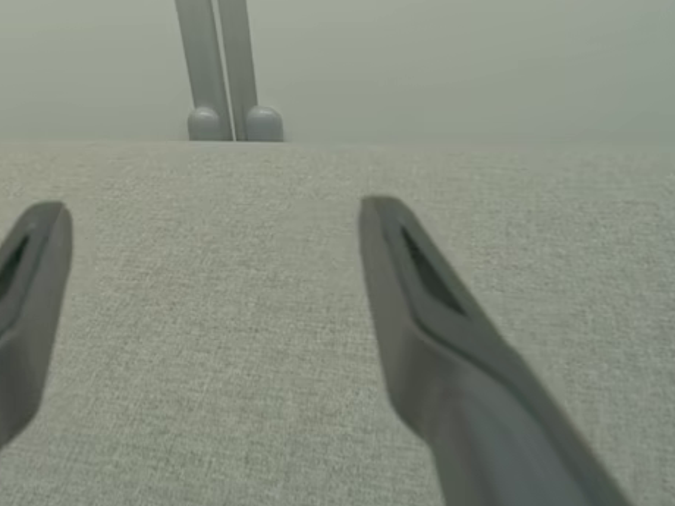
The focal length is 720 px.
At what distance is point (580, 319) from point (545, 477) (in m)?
0.250

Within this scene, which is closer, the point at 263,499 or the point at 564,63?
the point at 263,499

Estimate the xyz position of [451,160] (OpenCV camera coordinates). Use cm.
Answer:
(6.5, -5.4, 43.7)

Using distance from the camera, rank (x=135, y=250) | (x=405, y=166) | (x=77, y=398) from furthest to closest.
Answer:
(x=405, y=166) → (x=135, y=250) → (x=77, y=398)

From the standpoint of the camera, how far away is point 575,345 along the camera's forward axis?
301 mm

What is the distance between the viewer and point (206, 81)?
78.8 cm

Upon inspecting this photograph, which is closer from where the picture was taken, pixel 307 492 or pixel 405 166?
pixel 307 492

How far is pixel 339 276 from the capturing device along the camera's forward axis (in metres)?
0.337

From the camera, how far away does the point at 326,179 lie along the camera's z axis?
0.418 meters

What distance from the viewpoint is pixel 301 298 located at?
32.5 cm

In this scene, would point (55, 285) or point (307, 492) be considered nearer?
point (55, 285)

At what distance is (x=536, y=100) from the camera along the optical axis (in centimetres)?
75.9

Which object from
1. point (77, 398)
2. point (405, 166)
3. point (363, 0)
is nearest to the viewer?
point (77, 398)

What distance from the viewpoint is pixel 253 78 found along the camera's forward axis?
2.552ft

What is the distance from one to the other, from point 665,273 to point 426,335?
0.910 ft

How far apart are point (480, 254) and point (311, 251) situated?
7.5 centimetres

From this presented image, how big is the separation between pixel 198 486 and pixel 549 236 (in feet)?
0.658

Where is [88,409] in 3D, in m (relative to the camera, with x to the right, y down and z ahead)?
(-0.095, 0.061, 0.276)

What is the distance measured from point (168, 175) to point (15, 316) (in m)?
0.362

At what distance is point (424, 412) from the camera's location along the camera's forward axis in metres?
0.091

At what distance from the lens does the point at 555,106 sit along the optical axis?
0.760m

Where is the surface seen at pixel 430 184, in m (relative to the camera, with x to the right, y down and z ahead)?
(0.050, -0.038, 0.410)
